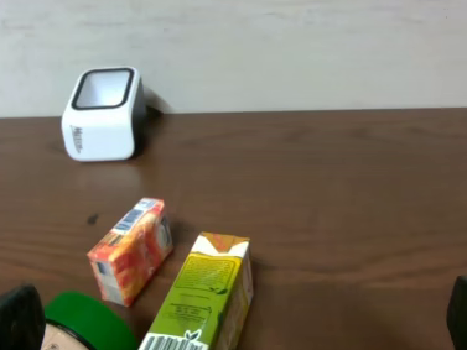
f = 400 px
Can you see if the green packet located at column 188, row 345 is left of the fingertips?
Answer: yes
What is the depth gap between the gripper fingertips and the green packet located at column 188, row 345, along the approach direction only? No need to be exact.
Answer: Still 8 cm.
